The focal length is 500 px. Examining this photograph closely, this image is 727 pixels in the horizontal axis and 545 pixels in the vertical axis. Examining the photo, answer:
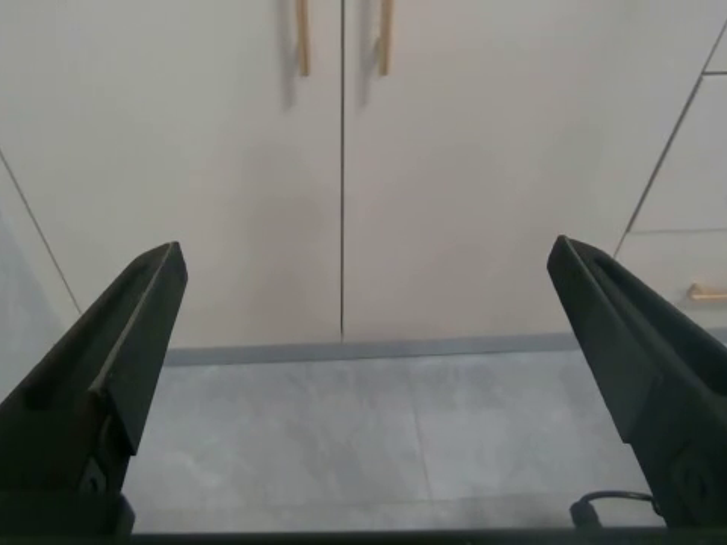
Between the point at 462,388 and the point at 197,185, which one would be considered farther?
the point at 462,388

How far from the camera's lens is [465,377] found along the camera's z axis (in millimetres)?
861

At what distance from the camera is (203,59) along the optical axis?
47.9 centimetres

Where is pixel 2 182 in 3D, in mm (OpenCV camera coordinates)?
(-390, -97, 507)

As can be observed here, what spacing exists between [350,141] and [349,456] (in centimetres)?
47.7

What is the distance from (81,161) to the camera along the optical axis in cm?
53.4

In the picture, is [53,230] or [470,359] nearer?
[53,230]

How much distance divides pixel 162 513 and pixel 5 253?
41.4 cm

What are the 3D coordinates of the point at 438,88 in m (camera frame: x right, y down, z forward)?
(0.078, -0.195, 0.532)

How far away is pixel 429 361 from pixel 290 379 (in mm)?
247

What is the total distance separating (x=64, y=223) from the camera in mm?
591

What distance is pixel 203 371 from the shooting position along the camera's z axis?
0.845 meters

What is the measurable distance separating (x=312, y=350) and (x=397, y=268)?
237 mm

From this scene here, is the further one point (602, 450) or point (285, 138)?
point (602, 450)

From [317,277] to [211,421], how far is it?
0.303m

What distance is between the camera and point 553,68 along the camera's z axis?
52.4 centimetres

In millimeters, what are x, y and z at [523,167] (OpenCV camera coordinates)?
(191, -127, 612)

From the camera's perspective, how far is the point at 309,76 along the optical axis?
1.668ft

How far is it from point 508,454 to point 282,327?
1.318ft

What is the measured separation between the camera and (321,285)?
2.396 ft

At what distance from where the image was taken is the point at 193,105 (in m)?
0.511
